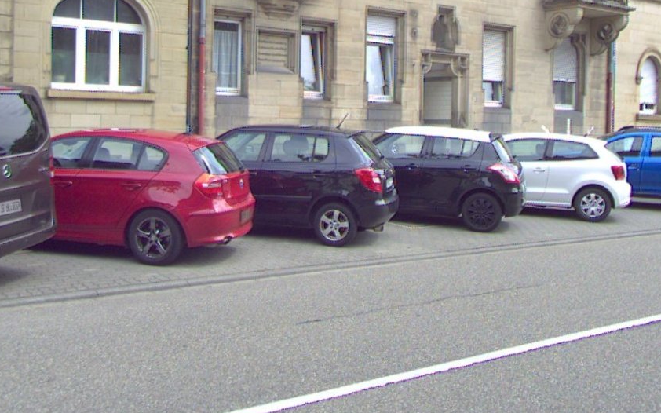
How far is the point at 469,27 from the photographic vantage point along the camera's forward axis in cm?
2063

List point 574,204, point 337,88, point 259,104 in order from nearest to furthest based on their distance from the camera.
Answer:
point 574,204 → point 259,104 → point 337,88

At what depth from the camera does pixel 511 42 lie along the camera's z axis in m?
21.8

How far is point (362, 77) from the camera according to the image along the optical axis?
60.3 feet

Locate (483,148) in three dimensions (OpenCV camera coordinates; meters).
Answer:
(2.34, -0.88, 12.32)

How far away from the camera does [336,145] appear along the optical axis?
33.2 ft

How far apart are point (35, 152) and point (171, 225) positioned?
1.84m

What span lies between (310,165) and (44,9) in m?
6.36

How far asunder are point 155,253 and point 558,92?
18884 millimetres

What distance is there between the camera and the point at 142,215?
849 cm

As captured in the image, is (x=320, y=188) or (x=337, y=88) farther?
(x=337, y=88)

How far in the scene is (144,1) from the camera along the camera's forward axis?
14.4 meters

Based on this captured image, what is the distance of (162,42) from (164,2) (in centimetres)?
76

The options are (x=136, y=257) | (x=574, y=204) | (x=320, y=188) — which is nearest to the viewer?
(x=136, y=257)

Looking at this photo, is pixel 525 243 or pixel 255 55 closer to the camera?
pixel 525 243

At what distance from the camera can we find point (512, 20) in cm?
2179

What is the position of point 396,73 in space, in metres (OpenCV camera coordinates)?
(1.59, -3.17, 19.27)

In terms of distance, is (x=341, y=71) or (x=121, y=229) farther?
(x=341, y=71)

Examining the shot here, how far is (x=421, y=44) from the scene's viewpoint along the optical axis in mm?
19653

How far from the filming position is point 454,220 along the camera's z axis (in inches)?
495

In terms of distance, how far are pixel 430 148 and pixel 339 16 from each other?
6.25 meters

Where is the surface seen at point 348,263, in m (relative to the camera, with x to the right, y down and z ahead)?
(0.17, 0.60, 8.80)

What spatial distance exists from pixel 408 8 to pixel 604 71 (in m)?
8.57
